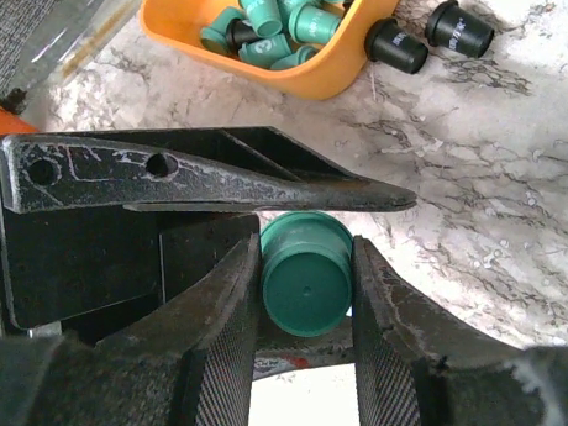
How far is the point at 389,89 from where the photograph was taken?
382 mm

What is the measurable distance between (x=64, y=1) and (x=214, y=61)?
39.5cm

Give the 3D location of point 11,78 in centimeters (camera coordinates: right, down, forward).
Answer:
(-37.3, -18.5, 67.8)

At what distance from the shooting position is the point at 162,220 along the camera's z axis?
7.34 inches

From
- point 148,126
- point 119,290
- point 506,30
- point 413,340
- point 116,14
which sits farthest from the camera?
point 116,14

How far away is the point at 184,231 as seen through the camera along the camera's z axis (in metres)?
0.191

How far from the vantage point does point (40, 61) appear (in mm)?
659

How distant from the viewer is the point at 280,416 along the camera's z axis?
35.2 cm

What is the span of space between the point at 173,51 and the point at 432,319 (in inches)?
19.93

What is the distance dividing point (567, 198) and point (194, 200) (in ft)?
0.819

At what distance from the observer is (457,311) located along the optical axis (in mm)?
87

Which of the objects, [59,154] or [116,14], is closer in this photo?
[59,154]

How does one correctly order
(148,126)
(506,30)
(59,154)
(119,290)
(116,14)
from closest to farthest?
1. (59,154)
2. (119,290)
3. (506,30)
4. (148,126)
5. (116,14)

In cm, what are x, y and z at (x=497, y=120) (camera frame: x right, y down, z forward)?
(15.0, -6.5, 33.0)

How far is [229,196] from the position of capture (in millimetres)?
153

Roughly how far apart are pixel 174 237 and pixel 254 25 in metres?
0.284

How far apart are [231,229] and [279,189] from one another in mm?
57

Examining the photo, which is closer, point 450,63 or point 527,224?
point 527,224

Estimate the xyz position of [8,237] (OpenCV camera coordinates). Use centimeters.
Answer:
(-8.4, 0.7, 15.2)

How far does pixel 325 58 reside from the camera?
0.344 meters

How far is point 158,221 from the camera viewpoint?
0.185 meters

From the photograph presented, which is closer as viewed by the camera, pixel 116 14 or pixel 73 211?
pixel 73 211

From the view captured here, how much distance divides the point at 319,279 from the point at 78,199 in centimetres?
7.5
